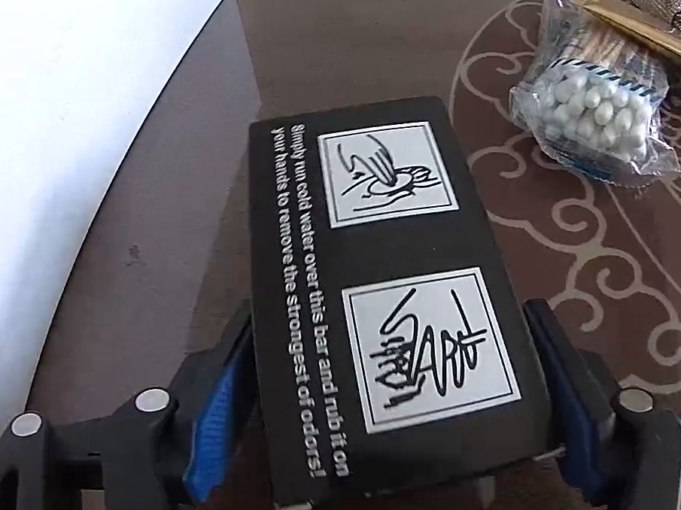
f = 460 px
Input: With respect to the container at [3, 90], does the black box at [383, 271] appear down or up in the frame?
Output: down
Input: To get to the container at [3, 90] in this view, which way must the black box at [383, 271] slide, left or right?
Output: left
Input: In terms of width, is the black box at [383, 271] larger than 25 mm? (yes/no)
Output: yes
